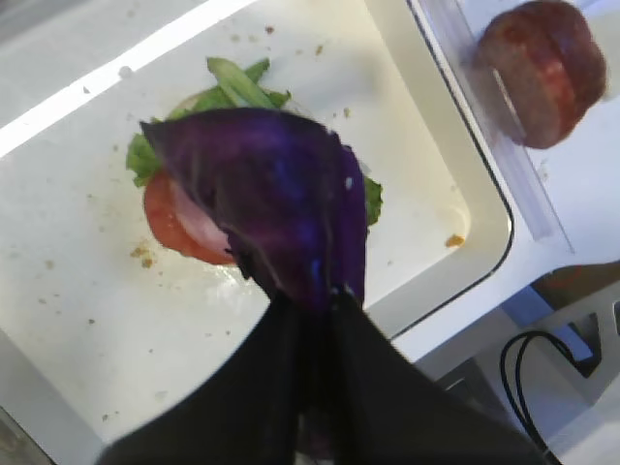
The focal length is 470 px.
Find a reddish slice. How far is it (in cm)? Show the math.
Pixel: (169, 232)
Edges: (146, 186), (204, 261)
Span in the image = √((204 − 146)² + (261 − 186)²) = 95 px
Physical span ≈ 4.2 cm
Distance = focal length × physical span / span in the image = 470 × 4.2 / 95 = 20.8 cm
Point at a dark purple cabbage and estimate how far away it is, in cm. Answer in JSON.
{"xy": [276, 179], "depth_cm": 10.5}
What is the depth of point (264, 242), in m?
0.105
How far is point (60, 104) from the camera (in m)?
0.215
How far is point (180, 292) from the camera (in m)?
0.243
